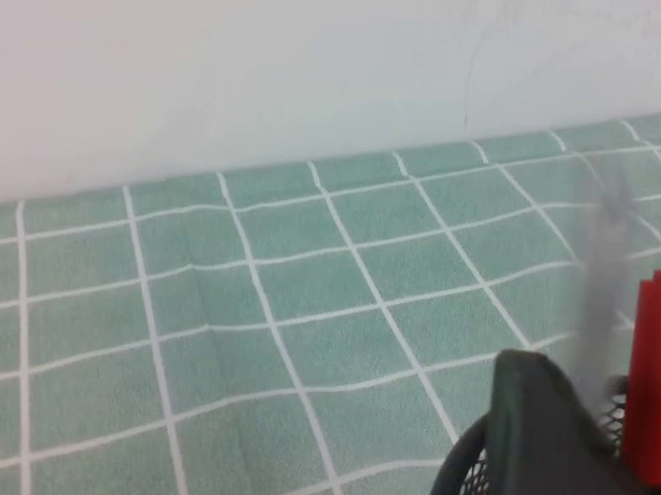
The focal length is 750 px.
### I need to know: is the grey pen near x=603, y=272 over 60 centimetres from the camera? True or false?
False

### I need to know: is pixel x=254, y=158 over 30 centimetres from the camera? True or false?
True

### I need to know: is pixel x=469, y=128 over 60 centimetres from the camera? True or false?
False

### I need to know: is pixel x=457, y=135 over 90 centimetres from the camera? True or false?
False

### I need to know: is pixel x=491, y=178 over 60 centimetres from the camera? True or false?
False

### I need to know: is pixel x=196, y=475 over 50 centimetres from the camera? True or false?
False

